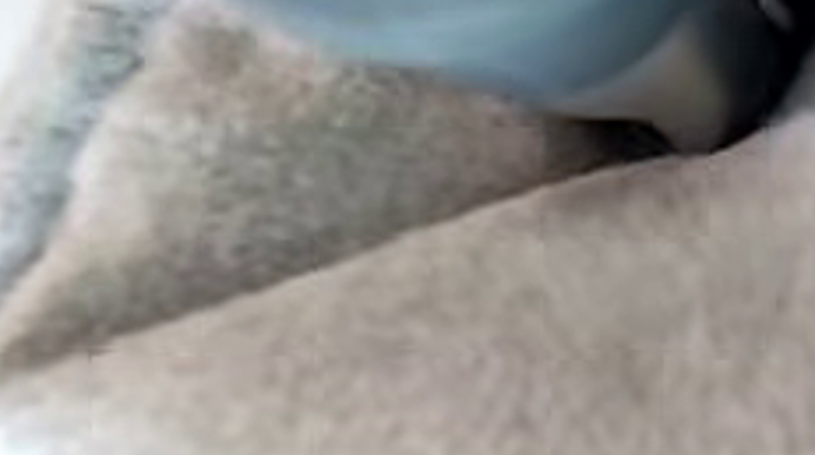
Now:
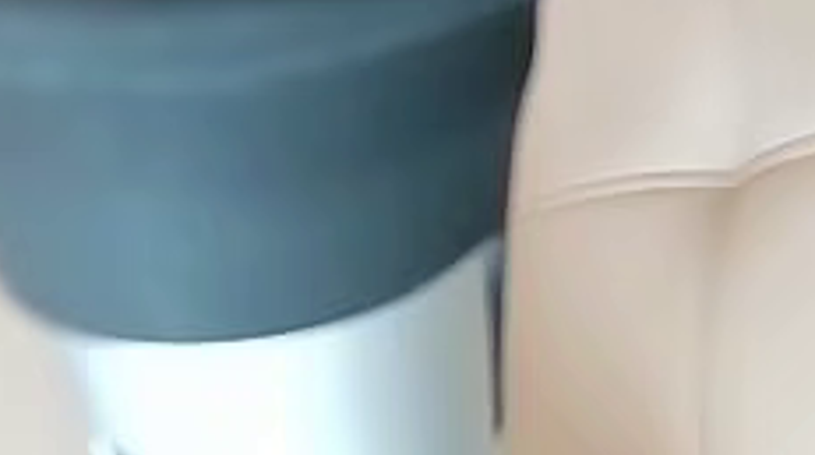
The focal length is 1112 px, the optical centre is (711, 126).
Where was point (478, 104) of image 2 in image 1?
on the gripper
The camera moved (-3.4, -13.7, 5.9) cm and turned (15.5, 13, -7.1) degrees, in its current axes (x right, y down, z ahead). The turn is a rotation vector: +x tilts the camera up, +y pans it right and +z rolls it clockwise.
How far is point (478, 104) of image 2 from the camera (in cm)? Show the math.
Match in image 1: it moves with the camera, so can't triangulate
Depth ≈ 5.9 cm
